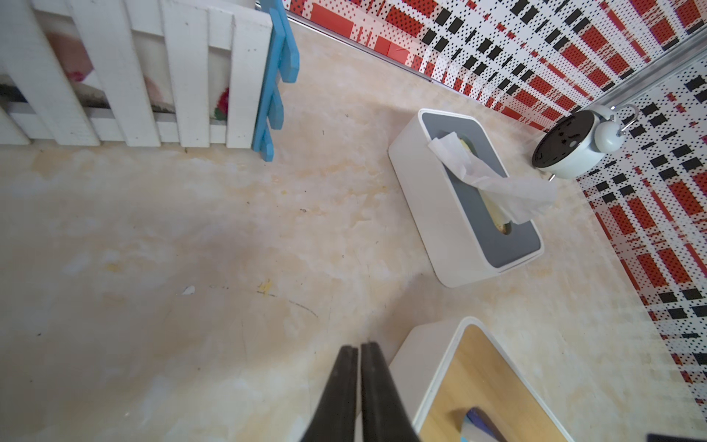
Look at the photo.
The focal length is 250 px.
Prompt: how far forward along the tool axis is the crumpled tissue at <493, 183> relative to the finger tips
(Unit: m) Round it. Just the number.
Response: 0.16

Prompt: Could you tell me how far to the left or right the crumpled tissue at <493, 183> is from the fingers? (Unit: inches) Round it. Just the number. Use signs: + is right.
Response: 5

